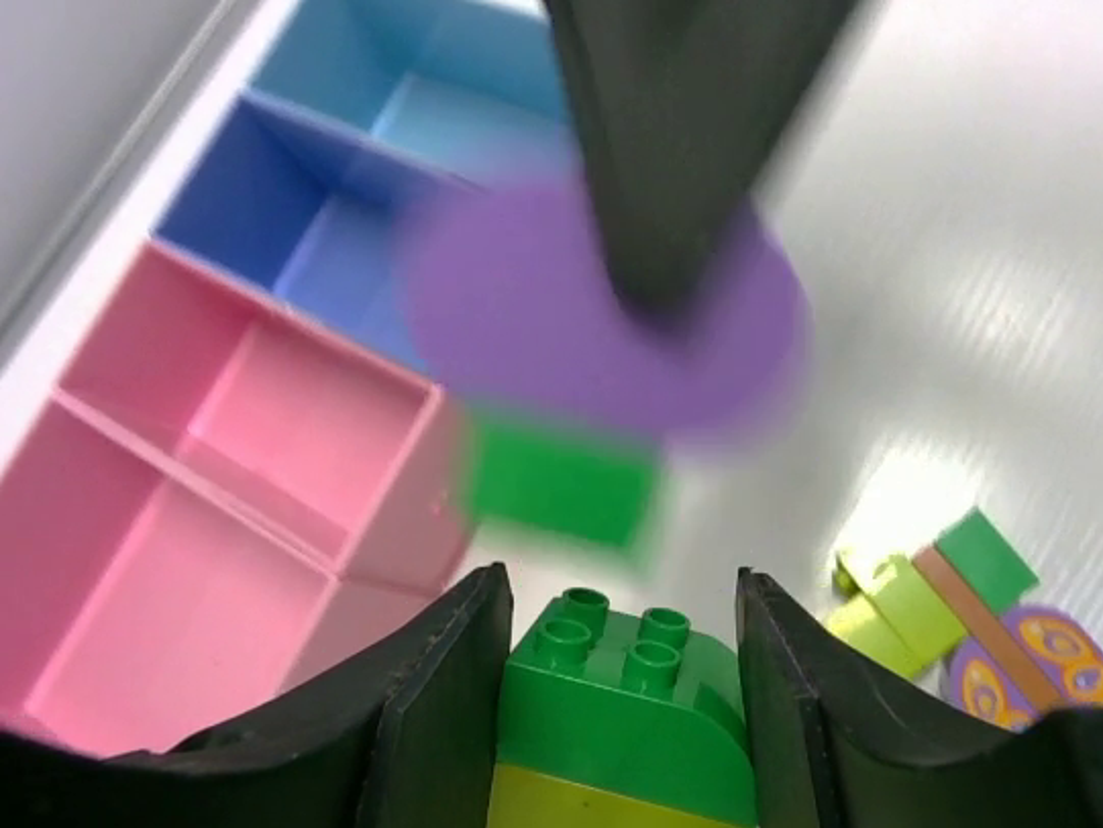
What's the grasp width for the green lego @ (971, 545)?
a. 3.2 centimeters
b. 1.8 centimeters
b
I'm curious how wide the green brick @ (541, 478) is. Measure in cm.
1.5 centimeters
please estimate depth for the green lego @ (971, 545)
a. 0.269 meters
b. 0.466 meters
a
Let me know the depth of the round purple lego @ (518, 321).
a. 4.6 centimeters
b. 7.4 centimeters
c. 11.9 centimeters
c
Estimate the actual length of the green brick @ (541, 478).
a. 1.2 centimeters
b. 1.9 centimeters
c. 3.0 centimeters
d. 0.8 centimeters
c
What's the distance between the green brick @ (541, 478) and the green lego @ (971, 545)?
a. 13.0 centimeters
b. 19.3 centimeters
b
